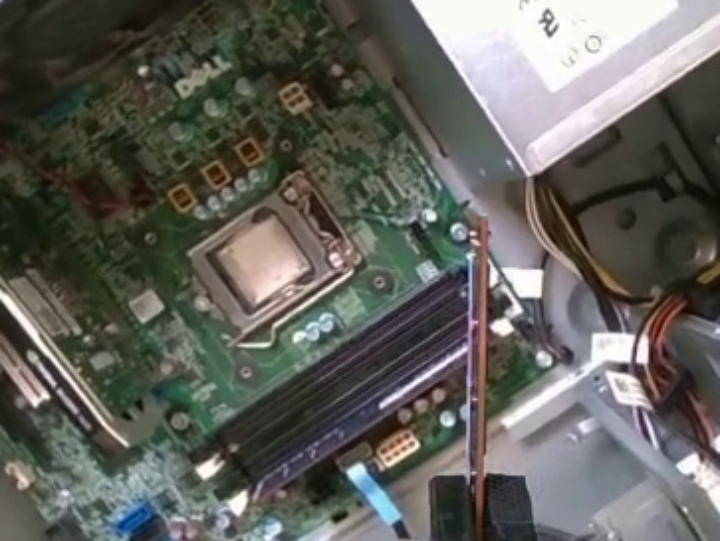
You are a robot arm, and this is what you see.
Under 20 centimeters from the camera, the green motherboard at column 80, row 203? Nope
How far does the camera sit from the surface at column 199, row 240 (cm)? 36.5
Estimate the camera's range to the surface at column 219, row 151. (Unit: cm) 36.2
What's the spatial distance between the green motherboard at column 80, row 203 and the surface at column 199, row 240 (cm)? 5.6
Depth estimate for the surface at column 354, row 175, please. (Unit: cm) 36.1
